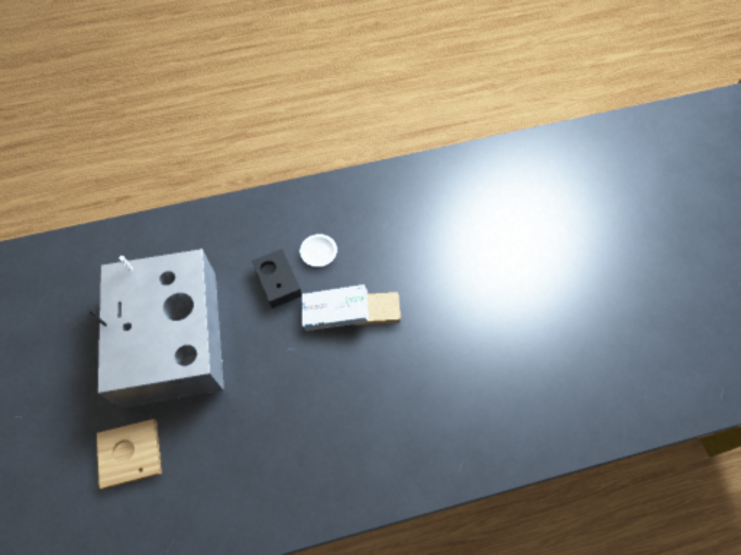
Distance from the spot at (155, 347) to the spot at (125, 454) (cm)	15.0
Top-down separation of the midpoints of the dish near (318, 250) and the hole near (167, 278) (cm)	21.5
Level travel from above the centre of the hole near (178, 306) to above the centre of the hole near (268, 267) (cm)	13.6
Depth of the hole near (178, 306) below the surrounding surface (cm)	6.9
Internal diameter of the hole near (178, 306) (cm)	4.2
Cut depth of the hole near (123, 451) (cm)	0.8
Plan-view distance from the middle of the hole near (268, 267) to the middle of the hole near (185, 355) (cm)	17.6
